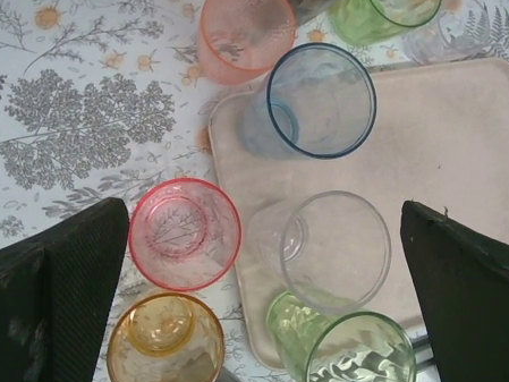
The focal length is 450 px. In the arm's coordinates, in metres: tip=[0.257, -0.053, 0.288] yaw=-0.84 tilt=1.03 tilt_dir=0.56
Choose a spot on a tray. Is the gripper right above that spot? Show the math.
Tray: at (448, 146)
Where the gripper would land: (184, 211)
Gap right in the picture ≈ 0.293 m
Gap up in the picture ≈ 0.074 m
Picture right, in the arm's axes = (cos(yaw), sin(yaw)) = (cos(-0.84), sin(-0.84)) = (0.667, -0.745)
Picture up, in the arm's axes = (-sin(yaw), cos(yaw)) = (0.745, 0.667)
Move = gap right × picture right + gap up × picture up = 0.293 × (0.667, -0.745) + 0.074 × (0.745, 0.667) = (0.251, -0.169) m
Goal = tip + move = (0.257, -0.053) + (0.251, -0.169) = (0.508, -0.222) m
Length of the move = √(0.251² + (-0.169)²) = 0.303 m
Lined up (within 0.02 m)? 0.303 ≥ 0.02, so no
